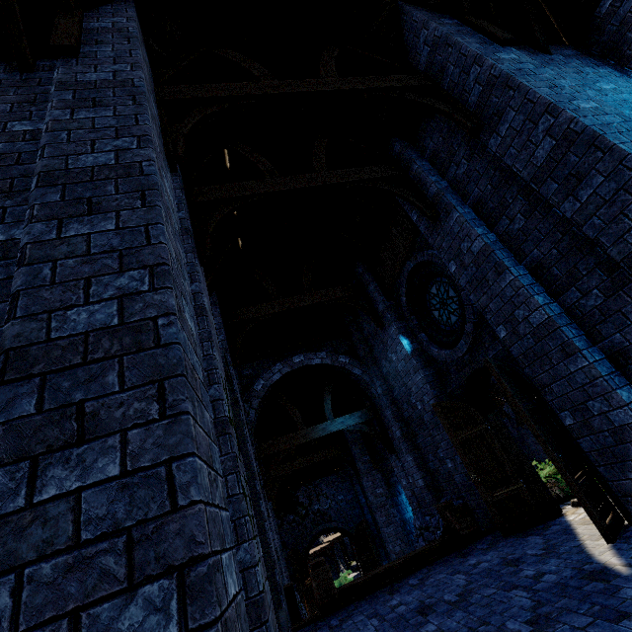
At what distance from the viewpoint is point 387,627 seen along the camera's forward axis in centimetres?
421

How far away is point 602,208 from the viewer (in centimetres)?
350

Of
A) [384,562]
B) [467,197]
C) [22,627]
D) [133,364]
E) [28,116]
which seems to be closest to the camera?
[22,627]

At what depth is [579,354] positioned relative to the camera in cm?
413

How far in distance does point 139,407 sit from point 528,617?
168 inches

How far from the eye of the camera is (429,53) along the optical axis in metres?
5.32

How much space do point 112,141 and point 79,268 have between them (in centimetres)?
137

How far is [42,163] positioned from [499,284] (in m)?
5.68

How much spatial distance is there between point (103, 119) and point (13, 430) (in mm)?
2620

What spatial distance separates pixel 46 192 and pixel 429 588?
6899 millimetres

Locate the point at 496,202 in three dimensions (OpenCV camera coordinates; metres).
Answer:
(2.91, -1.82, 5.10)

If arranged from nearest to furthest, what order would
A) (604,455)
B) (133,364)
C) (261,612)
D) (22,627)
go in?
(22,627) < (133,364) < (261,612) < (604,455)

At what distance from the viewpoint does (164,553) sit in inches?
45.1

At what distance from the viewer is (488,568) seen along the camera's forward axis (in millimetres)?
4809

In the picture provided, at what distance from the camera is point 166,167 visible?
130 inches

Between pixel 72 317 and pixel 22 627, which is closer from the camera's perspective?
pixel 22 627

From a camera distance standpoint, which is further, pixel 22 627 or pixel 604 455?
pixel 604 455

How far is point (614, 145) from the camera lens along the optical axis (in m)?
3.28

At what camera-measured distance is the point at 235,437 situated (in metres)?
3.64

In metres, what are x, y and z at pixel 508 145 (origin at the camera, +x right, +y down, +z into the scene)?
(2.66, -2.36, 4.38)

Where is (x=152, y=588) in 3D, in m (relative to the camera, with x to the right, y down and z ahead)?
(-0.57, 0.94, 1.09)

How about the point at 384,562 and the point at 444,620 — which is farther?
the point at 384,562

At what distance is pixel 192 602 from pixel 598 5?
9.65m
